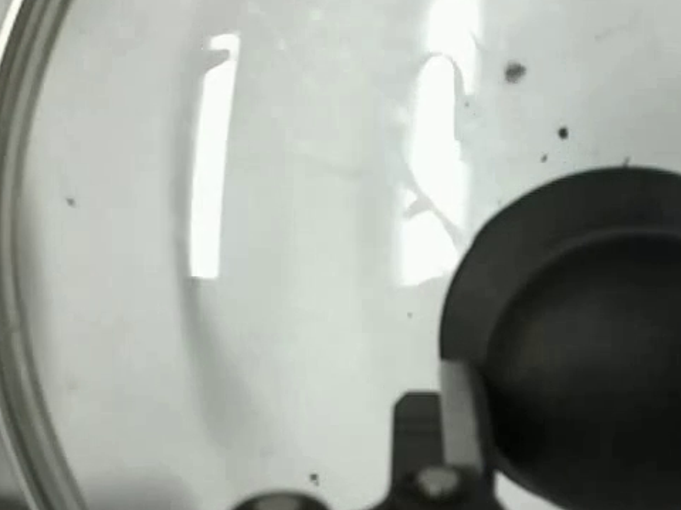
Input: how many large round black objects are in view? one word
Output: One
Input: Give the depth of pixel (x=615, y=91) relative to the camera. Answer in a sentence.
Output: The distance between the lens and pixel (x=615, y=91) is 26.4 cm.
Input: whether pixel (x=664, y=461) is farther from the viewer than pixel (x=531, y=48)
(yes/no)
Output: No
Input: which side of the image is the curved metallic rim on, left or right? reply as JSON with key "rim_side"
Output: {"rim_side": "left"}
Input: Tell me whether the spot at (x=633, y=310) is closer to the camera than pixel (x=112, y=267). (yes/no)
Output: Yes
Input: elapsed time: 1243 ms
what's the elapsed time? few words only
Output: 1243 ms elapsed
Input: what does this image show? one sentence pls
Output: A close-up of a shiny whitish surface with a curved metallic rim, bright reflections and a few dark specks, with a round black object and dark hardware at the lower right.
